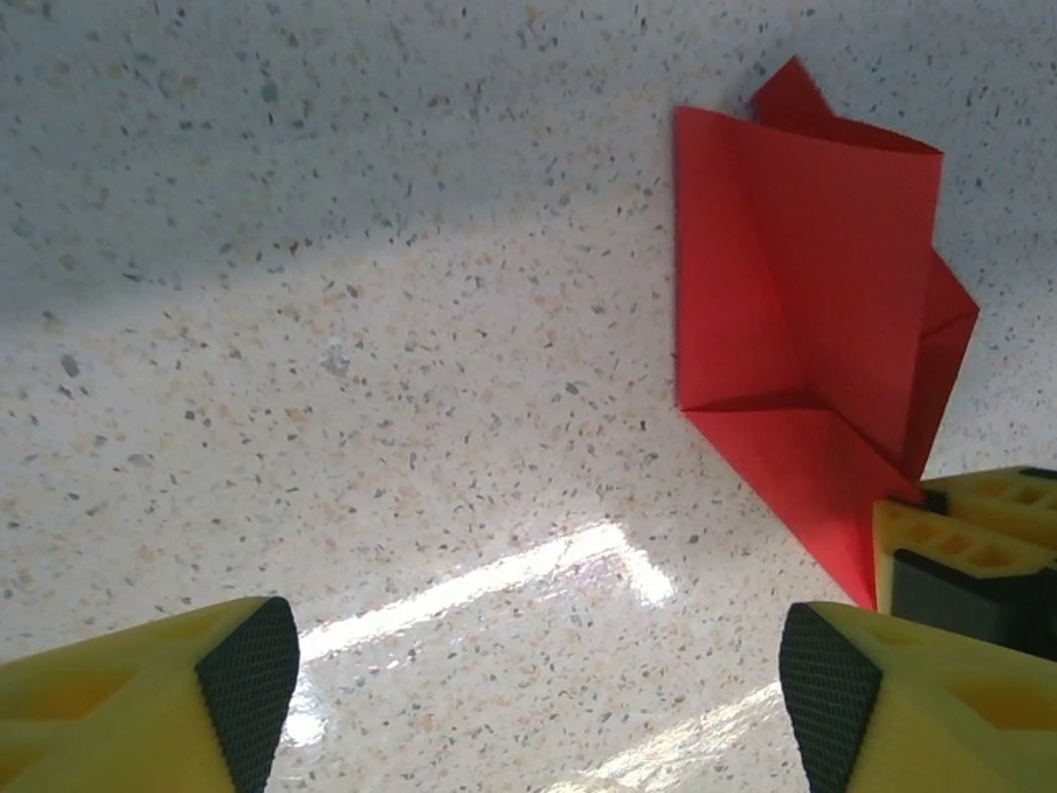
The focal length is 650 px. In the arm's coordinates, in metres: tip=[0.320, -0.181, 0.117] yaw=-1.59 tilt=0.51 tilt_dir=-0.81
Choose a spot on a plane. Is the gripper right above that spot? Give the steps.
Plane: pixel (810, 281)
Where the gripper would land: (407, 469)
Gap right in the picture: about 0.125 m
Gap up in the picture: about 0.056 m
Picture right, in the arm's axes = (cos(yaw), sin(yaw)) = (cos(-1.59), sin(-1.59)) = (-0.019, -1.000)
Picture up, in the arm's axes = (-sin(yaw), cos(yaw)) = (1.000, -0.019)
Move = gap right * picture right + gap up * picture up = 0.125 * (-0.019, -1.000) + 0.056 * (1.000, -0.019) = (0.054, -0.126) m
Target = tip + move = (0.320, -0.181) + (0.054, -0.126) = (0.374, -0.307) m
Length of the move = sqrt(0.054^2 + (-0.126)^2) = 0.137 m
Lined up (within 0.02 m)? 0.137 >= 0.02, so no
